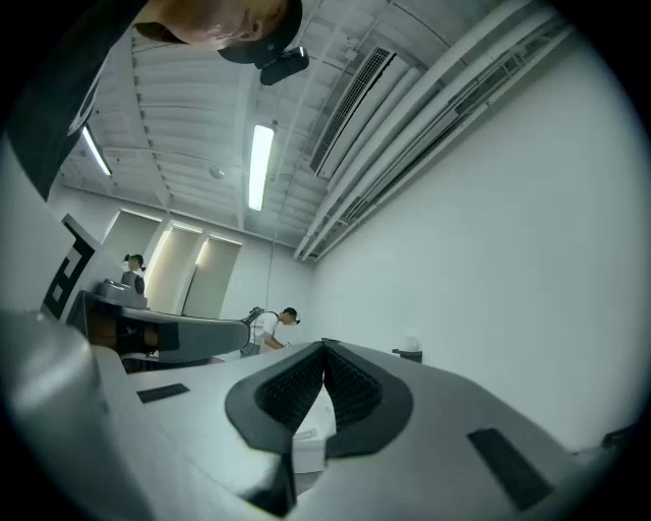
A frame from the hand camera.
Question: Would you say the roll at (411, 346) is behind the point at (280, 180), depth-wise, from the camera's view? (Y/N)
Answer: N

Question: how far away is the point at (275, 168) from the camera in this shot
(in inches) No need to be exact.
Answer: 71 inches

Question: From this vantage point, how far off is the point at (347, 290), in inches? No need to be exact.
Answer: 75 inches

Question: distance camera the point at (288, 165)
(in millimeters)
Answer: 1781 millimeters

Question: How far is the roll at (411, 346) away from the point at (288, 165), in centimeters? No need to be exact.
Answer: 228 centimeters

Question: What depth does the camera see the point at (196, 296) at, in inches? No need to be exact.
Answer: 92 inches

